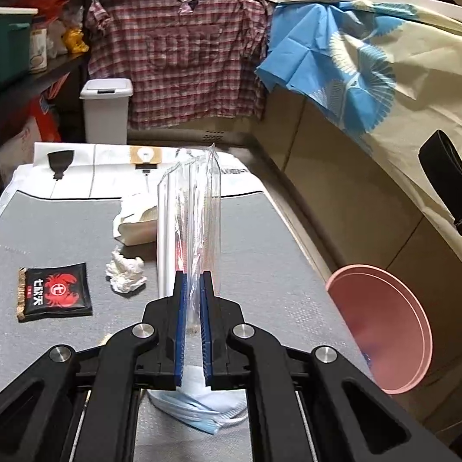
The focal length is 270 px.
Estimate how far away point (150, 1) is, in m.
0.83
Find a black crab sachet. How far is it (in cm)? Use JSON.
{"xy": [55, 291], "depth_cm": 26.2}
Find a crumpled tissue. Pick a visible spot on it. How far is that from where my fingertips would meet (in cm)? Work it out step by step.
Where the fingertips would meet: at (193, 282), depth ≈ 13.1 cm
Crumpled tissue: at (127, 274), depth ≈ 28.6 cm
Ahead = object depth − fingertip depth = 28.6 − 13.1 = 15.5 cm
Right of the fingertips ≈ -7.5 cm
Down from the fingertips ≈ 3.4 cm
Distance = √(ahead² + right² + down²) = √(15.5² + (-7.5)² + 3.4²) = 17.6 cm
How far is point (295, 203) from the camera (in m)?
1.06
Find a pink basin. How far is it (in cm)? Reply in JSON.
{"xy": [384, 329], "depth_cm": 40.6}
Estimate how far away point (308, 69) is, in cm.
72.4
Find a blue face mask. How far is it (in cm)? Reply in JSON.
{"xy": [198, 407], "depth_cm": 18.1}
